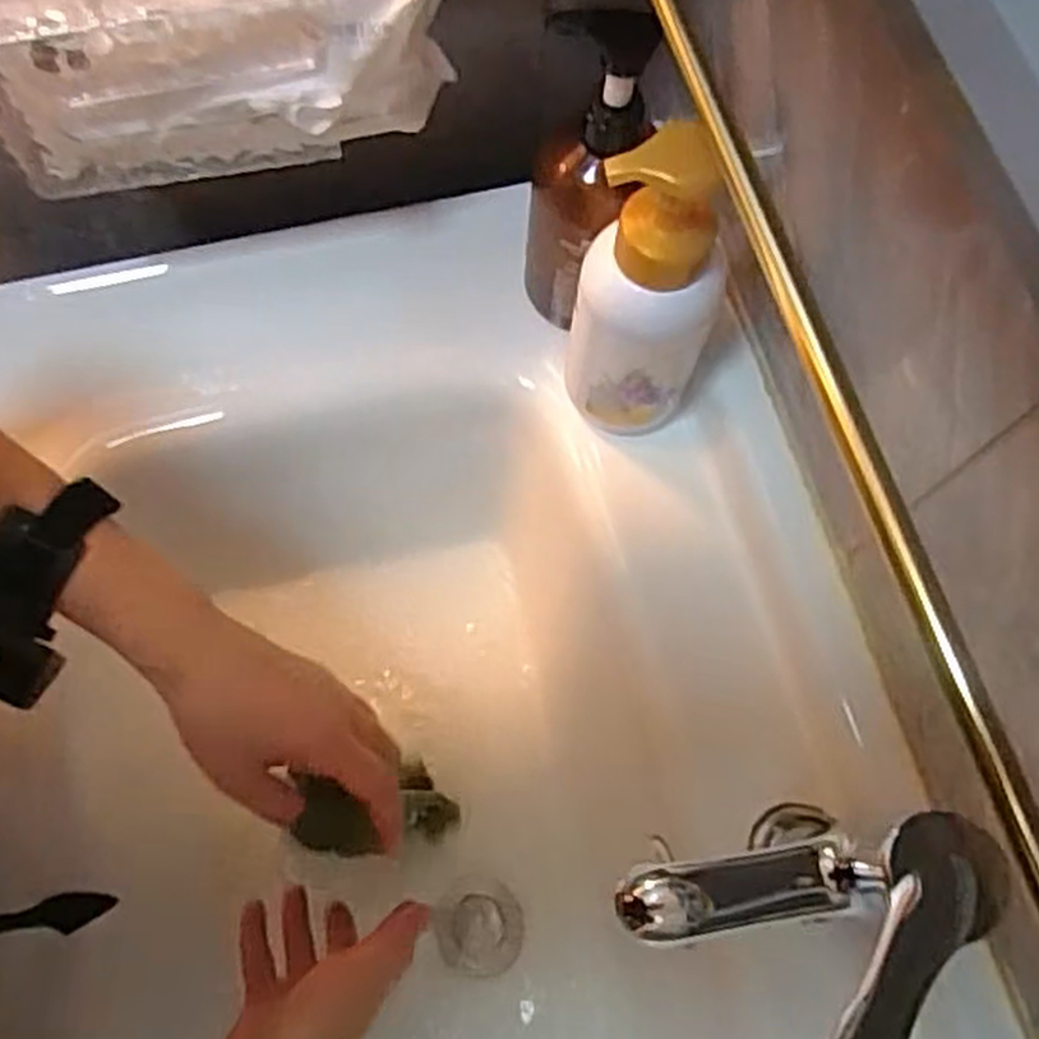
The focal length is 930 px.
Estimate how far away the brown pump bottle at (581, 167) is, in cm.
52.6
